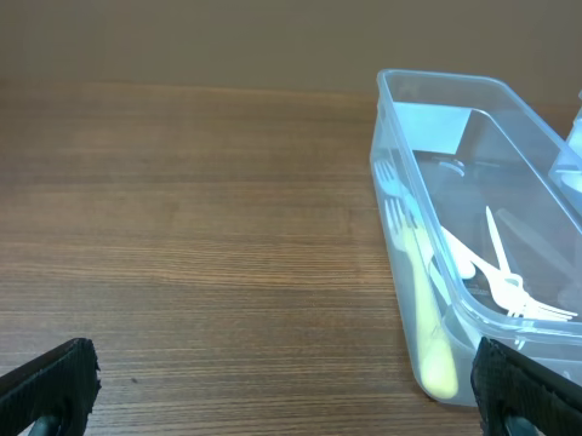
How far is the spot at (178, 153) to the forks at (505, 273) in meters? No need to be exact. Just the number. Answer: 0.35
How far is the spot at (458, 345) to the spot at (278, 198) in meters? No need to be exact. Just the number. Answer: 0.23
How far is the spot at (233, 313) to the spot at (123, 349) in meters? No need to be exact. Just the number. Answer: 0.08
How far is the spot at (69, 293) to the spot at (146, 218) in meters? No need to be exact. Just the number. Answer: 0.09
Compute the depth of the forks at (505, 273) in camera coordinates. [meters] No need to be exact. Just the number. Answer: 0.33
